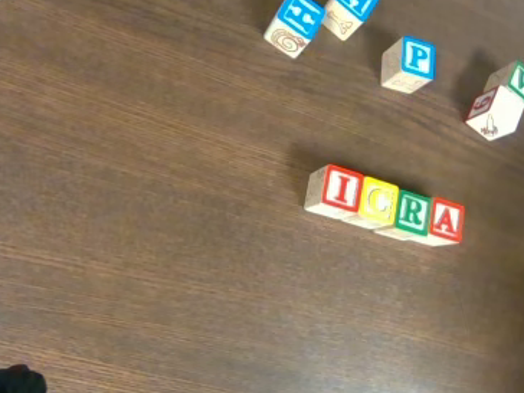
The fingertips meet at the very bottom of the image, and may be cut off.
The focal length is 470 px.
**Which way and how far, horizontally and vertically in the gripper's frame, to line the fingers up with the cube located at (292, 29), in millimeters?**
right: 13 mm, then up: 50 mm

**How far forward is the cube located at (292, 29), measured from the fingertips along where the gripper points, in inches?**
11.4 in

